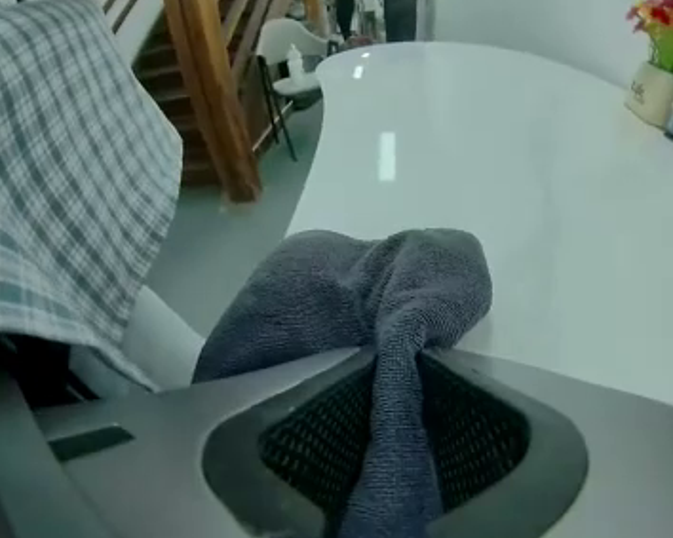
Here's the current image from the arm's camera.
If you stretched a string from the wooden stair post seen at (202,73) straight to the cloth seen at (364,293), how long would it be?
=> 1.31 m
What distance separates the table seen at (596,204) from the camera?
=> 0.16 m
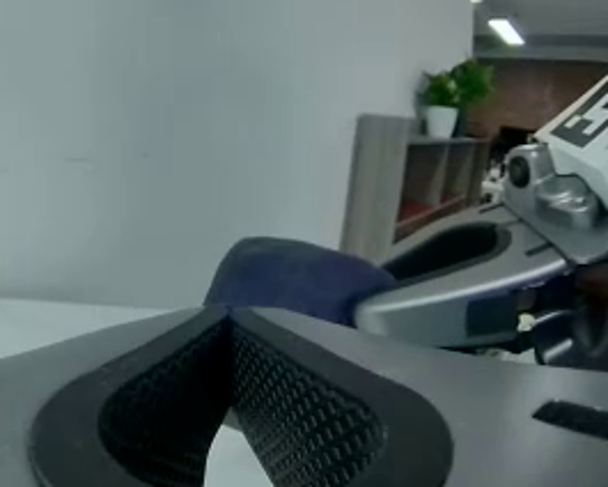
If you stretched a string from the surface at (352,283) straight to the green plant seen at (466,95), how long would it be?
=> 1.10 m
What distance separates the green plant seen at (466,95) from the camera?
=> 1.04 m
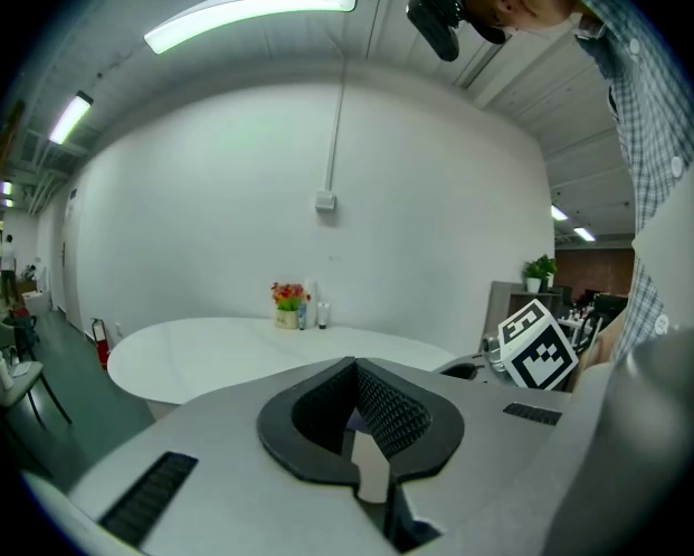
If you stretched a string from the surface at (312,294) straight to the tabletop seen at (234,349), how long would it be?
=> 0.37 m
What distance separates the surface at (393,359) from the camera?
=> 0.52 m
